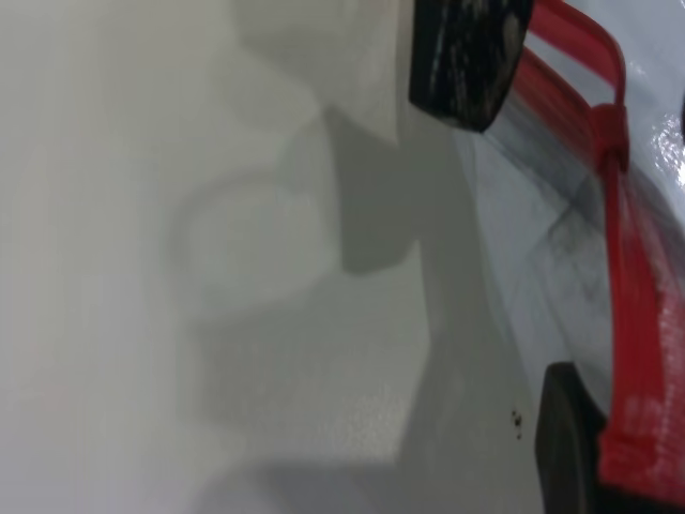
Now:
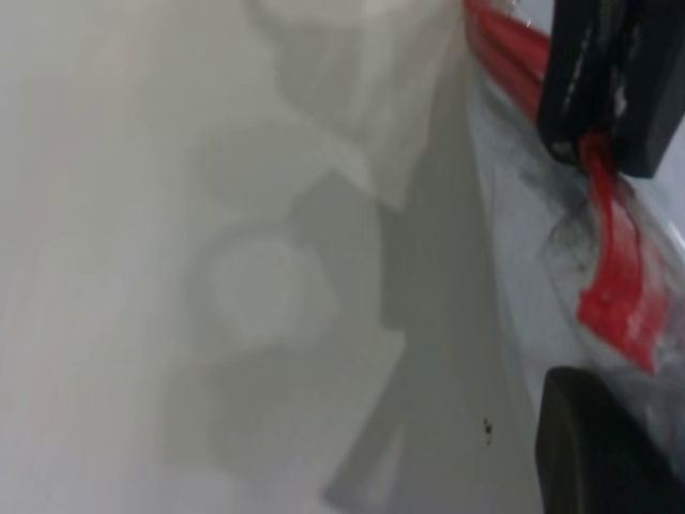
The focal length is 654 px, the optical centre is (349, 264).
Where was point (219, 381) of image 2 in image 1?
[199, 391]
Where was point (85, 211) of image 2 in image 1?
[27, 211]
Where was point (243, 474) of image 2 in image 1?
[235, 493]
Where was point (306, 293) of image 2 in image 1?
[286, 278]
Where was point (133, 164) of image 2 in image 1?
[74, 149]
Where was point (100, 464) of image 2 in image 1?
[77, 498]
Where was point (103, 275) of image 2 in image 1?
[56, 284]
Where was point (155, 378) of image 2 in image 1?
[127, 395]
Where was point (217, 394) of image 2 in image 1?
[198, 406]
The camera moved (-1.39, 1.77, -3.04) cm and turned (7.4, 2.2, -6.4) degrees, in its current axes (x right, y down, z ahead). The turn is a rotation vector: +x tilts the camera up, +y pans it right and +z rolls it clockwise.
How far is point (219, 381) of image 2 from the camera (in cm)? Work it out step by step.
Match in image 1: (199, 391)
Lens distortion: small
With the camera's turn undone = (199, 391) rotated by (-7.4, -2.2, 6.4) degrees = (148, 463)
Disparity in y = 463 − 381 = 82 px
Pixels from centre = 463 − 264 = 199 px
Depth = (focal length × move down − pixels from centre × move ahead) ÷ disparity = (654 × 1.77 − 199 × (-3.04)) ÷ 82 = (1157.58 − (-604.96)) ÷ 82 = 1762.54 ÷ 82 = 21.5 cm
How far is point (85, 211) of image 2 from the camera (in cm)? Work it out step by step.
Match in image 1: (27, 211)
Lens distortion: small
With the camera's turn undone = (27, 211) rotated by (-7.4, -2.2, 6.4) degrees = (1, 258)
Disparity in x = 1 − 85 = -84 px
Pixels from centre = 1 − 349 = -348 px
Depth = (focal length × move right − pixels from centre × move ahead) ÷ disparity = (654 × (-1.39) − (-348) × (-3.04)) ÷ (-84) = (-909.06 − 1057.92) ÷ (-84) = -1966.98 ÷ (-84) = 23.4 cm
